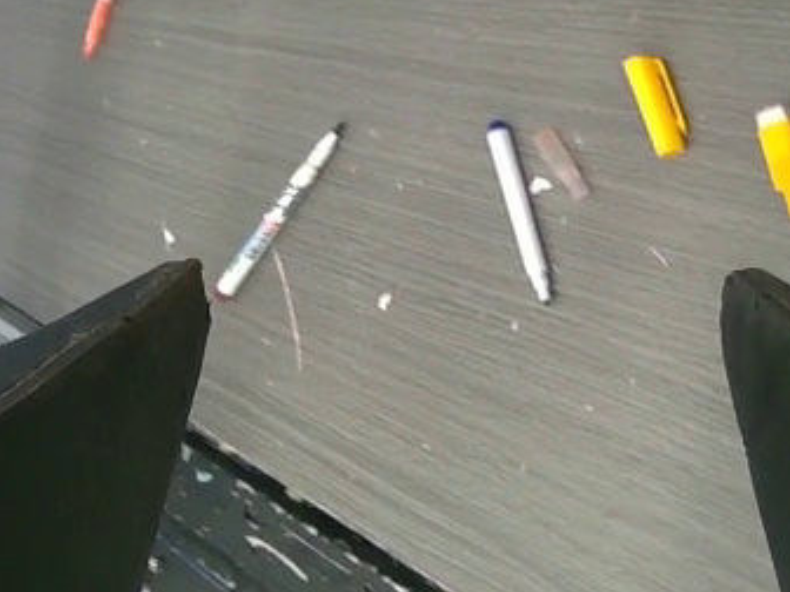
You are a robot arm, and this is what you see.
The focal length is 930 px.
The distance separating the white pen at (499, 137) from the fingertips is 266 mm.
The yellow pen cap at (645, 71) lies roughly 237 mm from the fingertips.
